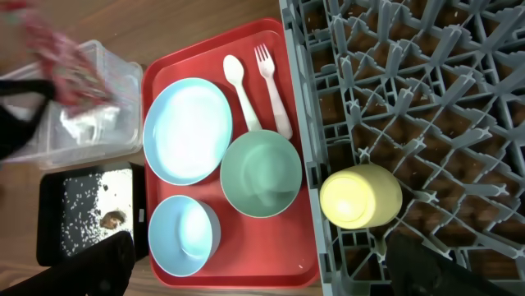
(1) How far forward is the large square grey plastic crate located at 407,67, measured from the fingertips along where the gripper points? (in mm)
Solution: Approximately 288 millimetres.
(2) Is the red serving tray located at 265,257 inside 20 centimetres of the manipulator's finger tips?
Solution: No.
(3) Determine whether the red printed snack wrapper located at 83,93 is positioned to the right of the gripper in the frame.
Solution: No.
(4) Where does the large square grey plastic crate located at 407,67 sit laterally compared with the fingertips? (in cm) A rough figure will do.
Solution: Right by 19 centimetres.
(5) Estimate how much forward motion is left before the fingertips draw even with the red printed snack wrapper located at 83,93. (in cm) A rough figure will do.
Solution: Approximately 22 centimetres.
